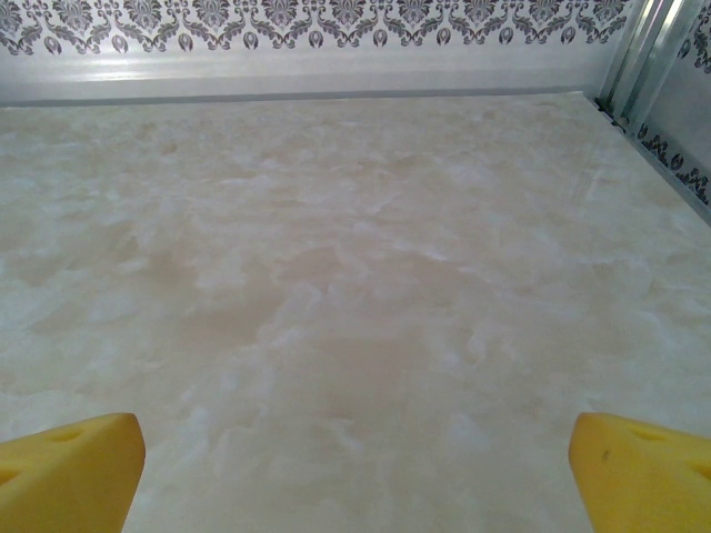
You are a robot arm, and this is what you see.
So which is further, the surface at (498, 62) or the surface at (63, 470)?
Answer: surface at (498, 62)
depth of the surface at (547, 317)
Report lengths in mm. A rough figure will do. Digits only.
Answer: 227
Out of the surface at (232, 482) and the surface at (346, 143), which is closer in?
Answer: surface at (232, 482)
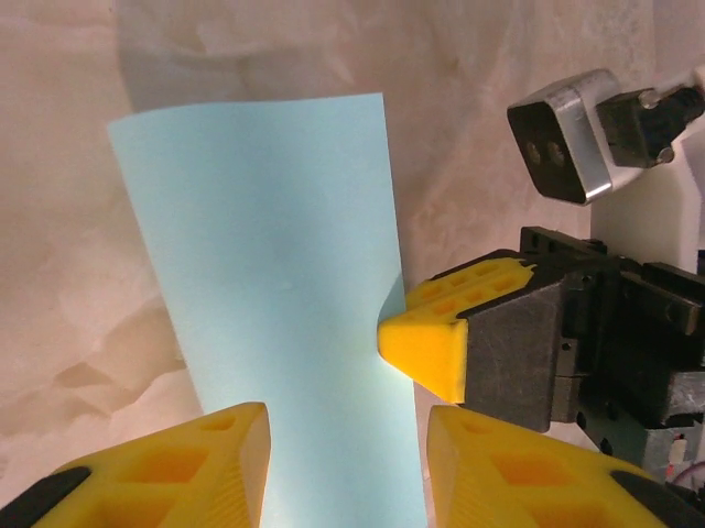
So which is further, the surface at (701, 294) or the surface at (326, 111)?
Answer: surface at (326, 111)
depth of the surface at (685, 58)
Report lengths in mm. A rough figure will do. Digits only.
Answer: 512
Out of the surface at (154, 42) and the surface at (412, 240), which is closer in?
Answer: surface at (154, 42)
